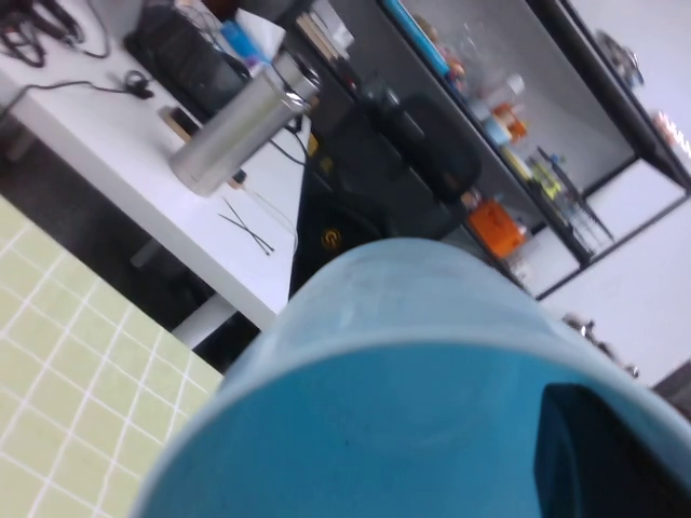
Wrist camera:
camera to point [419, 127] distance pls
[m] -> 1.98m
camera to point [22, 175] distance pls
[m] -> 1.93m
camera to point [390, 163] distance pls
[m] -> 2.07m
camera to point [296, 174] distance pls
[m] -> 1.48m
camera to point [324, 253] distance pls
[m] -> 1.94m
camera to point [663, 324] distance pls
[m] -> 3.06m
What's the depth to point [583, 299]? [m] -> 3.03m
